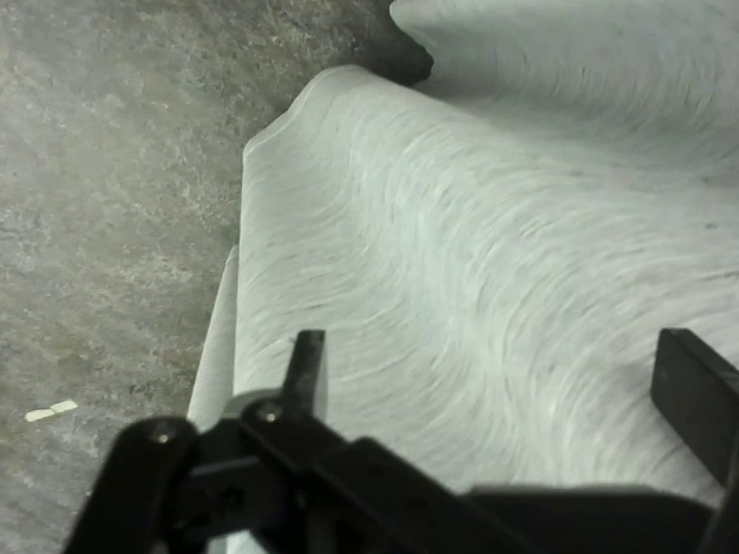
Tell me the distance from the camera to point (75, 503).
Point (75, 503) sits 1.67 m from the camera.
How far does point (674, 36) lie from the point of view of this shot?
Along the camera's viewing axis, point (674, 36) is 0.44 m out.
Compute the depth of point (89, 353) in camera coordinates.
The picture puts point (89, 353) at a depth of 1.53 m.
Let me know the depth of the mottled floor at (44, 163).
From where the picture was taken, the mottled floor at (44, 163) is about 1.35 m away.
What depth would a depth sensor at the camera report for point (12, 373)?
From where the picture was taken, point (12, 373) is about 1.52 m away.
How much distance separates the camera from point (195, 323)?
Measured from the camera, point (195, 323) is 1.53 m away.
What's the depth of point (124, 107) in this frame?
The range from the camera to point (124, 107) is 1.33 m.
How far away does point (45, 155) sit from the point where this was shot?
Point (45, 155) sits 1.35 m from the camera.
